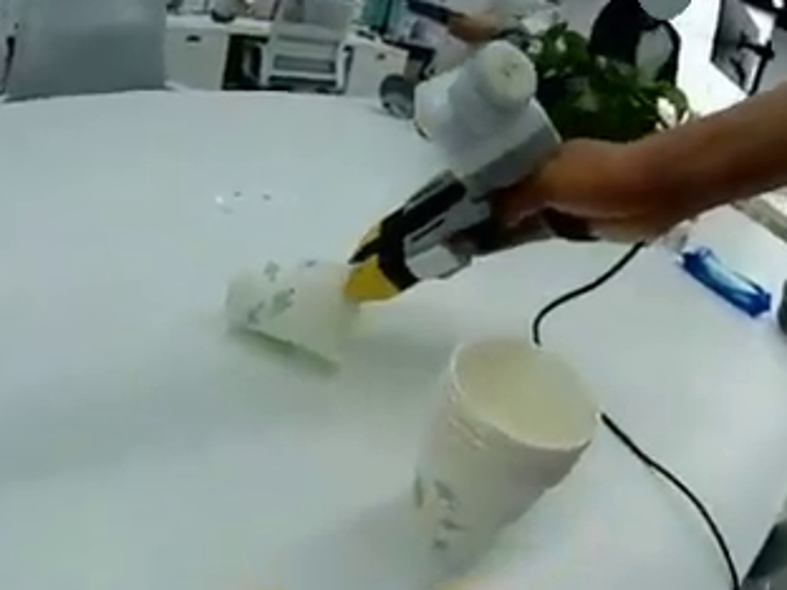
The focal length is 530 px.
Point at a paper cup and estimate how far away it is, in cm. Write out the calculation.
Position in the image: (293, 303)
Endpoints: (235, 277), (351, 319)
Apparent size = sqrt((351 - 235)^2 + (319 - 277)^2) = 123 px
True size: about 8.8 cm
Distance from the camera = focal length * true size / apparent size = 530 * 8.8 / 123 = 37.9 cm
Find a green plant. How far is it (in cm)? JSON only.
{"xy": [596, 99], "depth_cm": 72.4}
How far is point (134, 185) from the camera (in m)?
0.560
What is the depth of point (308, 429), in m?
0.332
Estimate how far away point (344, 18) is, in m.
2.785
